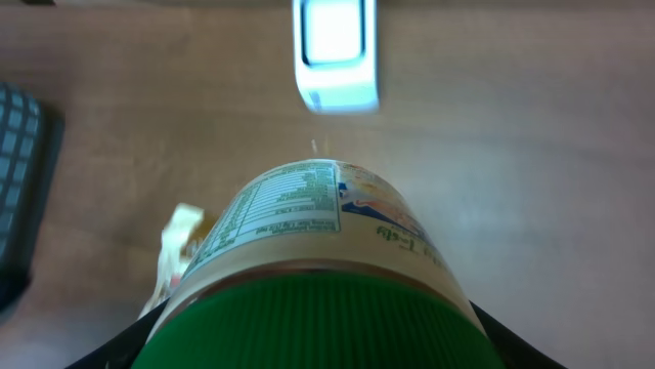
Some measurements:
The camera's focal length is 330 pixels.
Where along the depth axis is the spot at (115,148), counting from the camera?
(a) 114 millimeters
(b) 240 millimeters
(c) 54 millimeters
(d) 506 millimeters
(d)

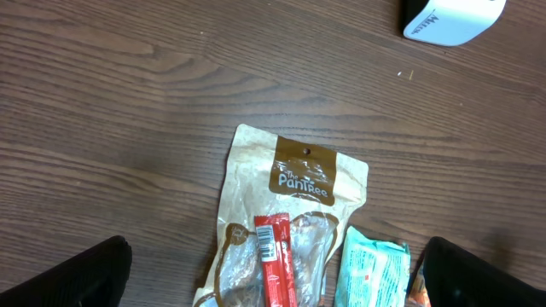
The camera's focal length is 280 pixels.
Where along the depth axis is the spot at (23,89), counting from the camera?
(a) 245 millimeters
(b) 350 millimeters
(a)

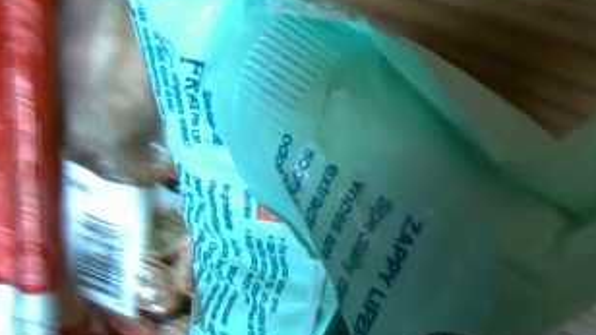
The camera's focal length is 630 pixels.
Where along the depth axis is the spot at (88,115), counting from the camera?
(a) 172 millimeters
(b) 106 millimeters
(a)

